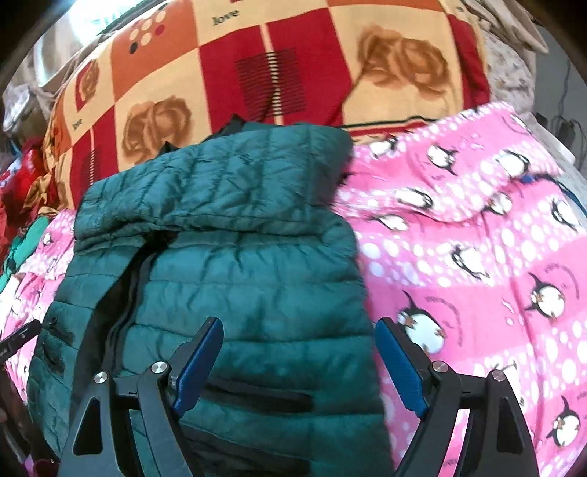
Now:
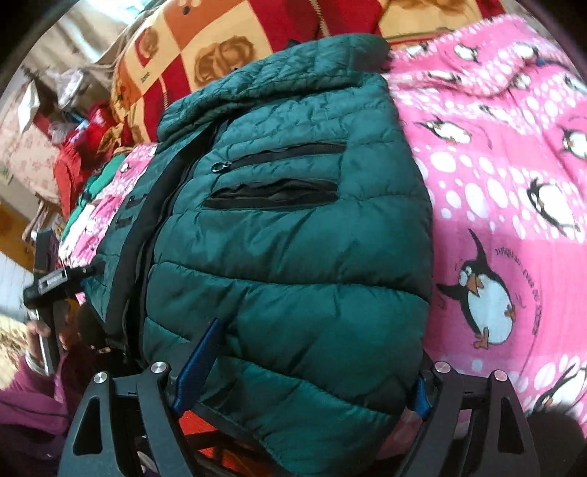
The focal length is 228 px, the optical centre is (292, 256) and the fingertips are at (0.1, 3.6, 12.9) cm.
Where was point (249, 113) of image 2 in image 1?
[175, 255]
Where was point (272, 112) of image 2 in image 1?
[205, 273]
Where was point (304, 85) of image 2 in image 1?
[248, 228]
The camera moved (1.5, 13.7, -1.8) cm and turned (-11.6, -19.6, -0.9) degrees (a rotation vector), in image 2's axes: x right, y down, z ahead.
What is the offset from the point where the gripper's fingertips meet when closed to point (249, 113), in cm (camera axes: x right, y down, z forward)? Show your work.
Match in image 1: (175, 255)
Lens distortion: too large to triangulate
Depth ≈ 24.7 cm
Right of the camera ≈ -5.5 cm
Down from the camera ≈ -18.4 cm
Offset = (right, down, depth) − fingertips = (-5.5, -18.4, 24.7) − (0.1, 3.6, 12.9) = (-5.6, -22.0, 11.8) cm
Between the fingers? no
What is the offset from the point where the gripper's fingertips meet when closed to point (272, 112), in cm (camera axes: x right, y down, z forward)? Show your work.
Match in image 1: (205, 273)
Lens distortion: too large to triangulate
Depth ≈ 22.2 cm
Right of the camera ≈ -2.3 cm
Down from the camera ≈ -16.4 cm
Offset = (right, down, depth) − fingertips = (-2.3, -16.4, 22.2) − (0.1, 3.6, 12.9) = (-2.4, -20.0, 9.3) cm
Between the fingers? no
